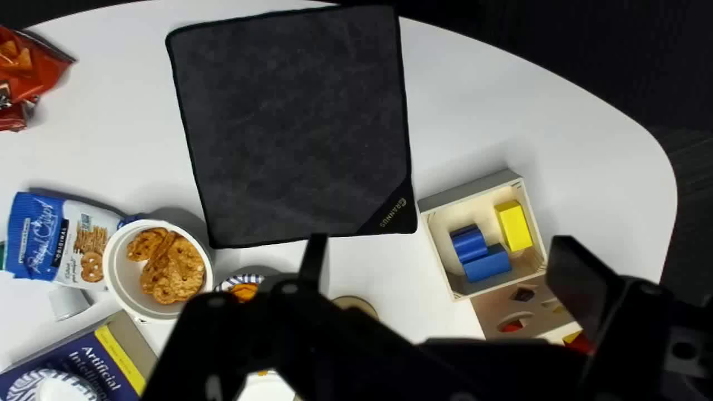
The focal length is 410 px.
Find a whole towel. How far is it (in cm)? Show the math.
Position in the image: (290, 123)
Edge pixels: (186, 136), (406, 116)
Apparent size = sqrt((406 - 186)^2 + (136 - 116)^2) = 221 px
True size: about 31.0 cm
Depth = focal length * true size / apparent size = 410 * 31.0 / 221 = 57.5 cm
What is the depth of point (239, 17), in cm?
53.2
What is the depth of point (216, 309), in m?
0.104
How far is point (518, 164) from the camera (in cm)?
55.3
